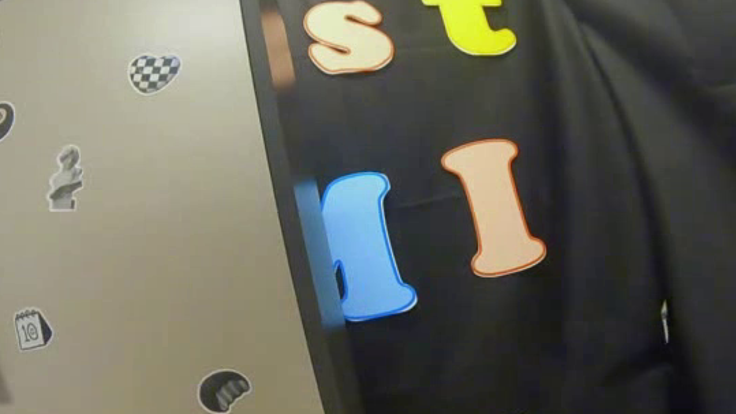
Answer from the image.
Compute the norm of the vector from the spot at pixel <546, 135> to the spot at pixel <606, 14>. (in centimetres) About 37.0 centimetres, straight-line.
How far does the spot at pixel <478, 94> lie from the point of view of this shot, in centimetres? 92.7 centimetres from the camera.
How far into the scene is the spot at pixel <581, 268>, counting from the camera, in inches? 32.8 inches, roughly.
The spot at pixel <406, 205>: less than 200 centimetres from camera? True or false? true
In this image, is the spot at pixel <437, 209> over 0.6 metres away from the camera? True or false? true
